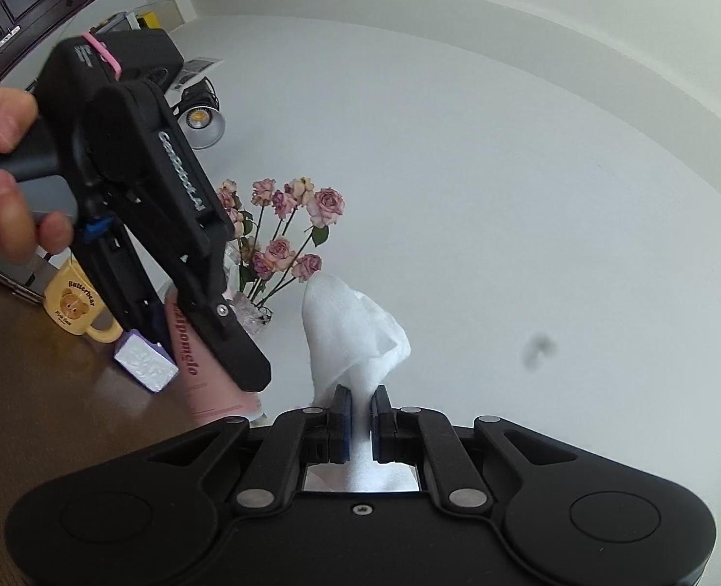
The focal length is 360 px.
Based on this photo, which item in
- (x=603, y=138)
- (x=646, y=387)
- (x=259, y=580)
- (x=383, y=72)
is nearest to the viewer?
(x=259, y=580)

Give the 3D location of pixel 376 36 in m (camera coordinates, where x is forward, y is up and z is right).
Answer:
(1.642, 1.416, 0.088)

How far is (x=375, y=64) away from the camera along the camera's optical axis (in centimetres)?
148.8

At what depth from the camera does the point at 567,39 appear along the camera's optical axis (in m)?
1.07

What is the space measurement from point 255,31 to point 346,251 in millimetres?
2045

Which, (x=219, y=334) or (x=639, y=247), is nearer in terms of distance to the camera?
(x=219, y=334)

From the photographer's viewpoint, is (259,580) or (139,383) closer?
(259,580)

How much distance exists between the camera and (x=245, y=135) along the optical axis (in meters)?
1.36

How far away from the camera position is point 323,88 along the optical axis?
4.710 feet

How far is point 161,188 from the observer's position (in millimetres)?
125

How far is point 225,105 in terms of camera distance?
4.950ft

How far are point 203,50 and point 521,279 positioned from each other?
2502 mm

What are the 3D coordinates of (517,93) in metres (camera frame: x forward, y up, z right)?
(1.274, 0.855, 0.670)

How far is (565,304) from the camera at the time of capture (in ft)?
2.86

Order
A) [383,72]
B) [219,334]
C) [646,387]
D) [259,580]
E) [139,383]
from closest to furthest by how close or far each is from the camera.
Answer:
[259,580] → [219,334] → [139,383] → [646,387] → [383,72]

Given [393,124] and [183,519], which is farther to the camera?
[393,124]

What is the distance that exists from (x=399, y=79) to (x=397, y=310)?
3.594 ft

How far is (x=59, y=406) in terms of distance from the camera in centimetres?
21.6

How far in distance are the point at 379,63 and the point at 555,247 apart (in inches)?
47.49

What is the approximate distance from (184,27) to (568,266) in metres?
3.65

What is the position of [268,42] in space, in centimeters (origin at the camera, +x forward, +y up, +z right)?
(180.5, 155.4, -56.4)

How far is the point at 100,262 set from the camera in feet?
0.50

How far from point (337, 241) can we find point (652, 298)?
97.8cm
